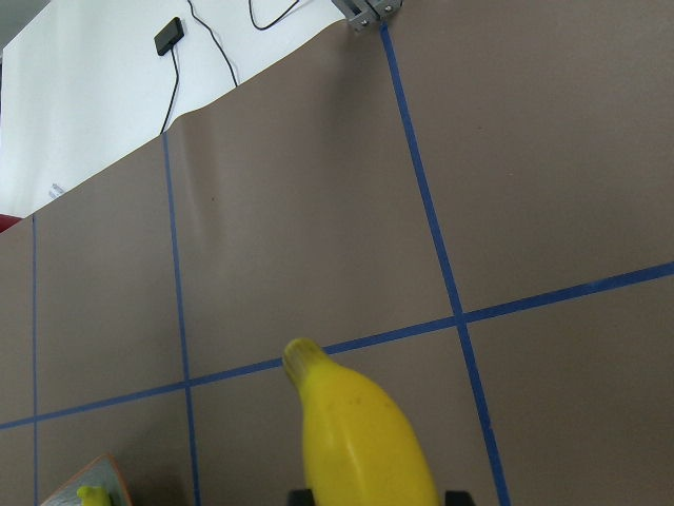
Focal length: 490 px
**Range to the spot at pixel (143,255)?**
77.3 centimeters

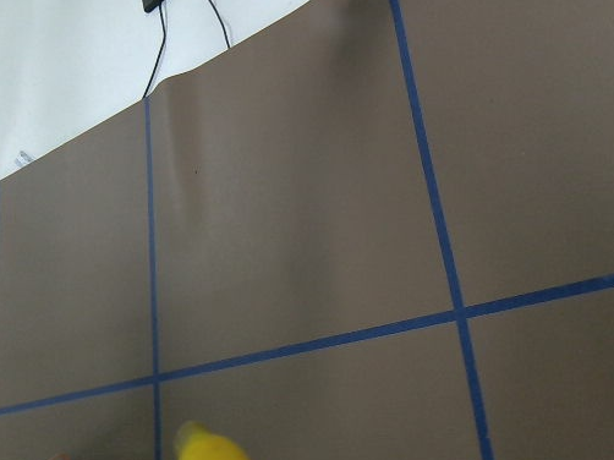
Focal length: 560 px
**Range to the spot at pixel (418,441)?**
50.5 centimeters

